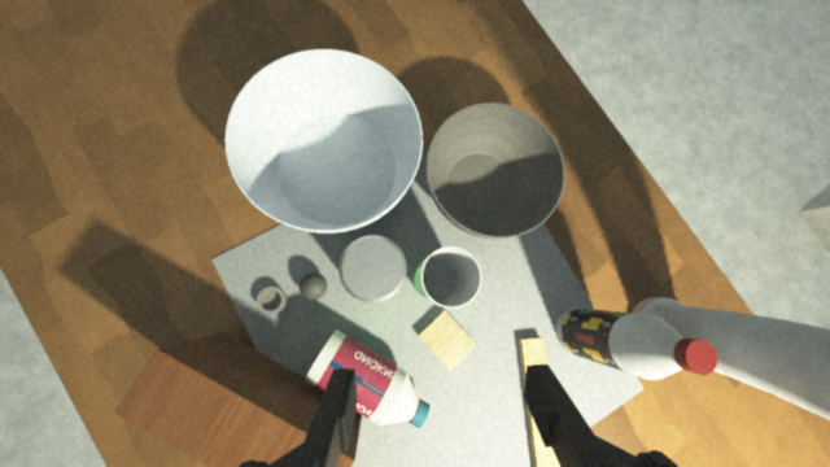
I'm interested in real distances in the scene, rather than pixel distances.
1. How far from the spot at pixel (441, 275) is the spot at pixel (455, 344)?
9.4 centimetres
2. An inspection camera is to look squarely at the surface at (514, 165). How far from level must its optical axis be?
45 degrees
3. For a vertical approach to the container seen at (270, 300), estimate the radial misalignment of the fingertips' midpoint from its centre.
16.9 centimetres
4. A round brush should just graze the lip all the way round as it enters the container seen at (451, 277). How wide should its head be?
6.4 centimetres
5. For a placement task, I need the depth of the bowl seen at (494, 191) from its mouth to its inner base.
7.8 centimetres
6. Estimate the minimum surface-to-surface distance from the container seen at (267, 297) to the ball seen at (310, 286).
2.1 centimetres
